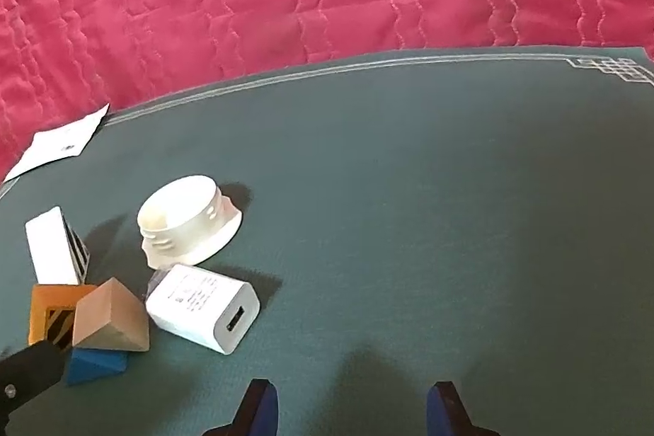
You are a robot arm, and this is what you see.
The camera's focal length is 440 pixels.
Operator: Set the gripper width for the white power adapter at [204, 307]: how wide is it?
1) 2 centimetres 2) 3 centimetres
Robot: 2
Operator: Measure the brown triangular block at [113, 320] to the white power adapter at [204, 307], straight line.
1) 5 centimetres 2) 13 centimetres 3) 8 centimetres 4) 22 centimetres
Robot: 1
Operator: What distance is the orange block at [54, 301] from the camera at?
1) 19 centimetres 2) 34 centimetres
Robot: 1
